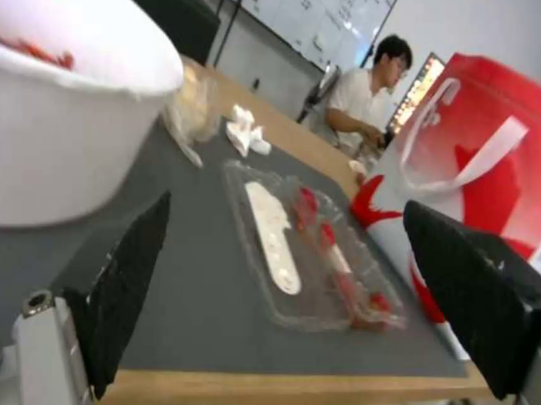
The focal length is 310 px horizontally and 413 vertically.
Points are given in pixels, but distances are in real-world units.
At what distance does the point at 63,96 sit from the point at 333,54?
344.2 cm

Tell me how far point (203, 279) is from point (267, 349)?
68 millimetres

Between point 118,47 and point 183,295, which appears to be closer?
point 183,295

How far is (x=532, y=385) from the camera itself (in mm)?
73

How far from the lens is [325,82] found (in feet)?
7.978

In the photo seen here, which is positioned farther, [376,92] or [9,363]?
[376,92]

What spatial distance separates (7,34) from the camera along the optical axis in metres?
0.254

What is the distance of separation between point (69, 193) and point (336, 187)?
0.577 meters

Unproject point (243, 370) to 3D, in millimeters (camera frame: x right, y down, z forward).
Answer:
(-20, 91, 217)

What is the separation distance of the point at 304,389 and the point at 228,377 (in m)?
0.069

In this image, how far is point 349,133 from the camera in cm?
213.3

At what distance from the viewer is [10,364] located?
0.068 metres

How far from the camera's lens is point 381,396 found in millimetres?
309

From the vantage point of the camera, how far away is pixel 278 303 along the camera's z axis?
28.8 centimetres

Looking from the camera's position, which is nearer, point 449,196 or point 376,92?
point 449,196

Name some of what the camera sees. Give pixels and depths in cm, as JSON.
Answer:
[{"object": "clamshell", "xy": [301, 249], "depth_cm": 37.6}, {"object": "bowl", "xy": [43, 123], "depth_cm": 14.5}]

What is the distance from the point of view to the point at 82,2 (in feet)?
0.892

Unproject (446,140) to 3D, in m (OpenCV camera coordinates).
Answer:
(0.268, -0.071, 0.470)
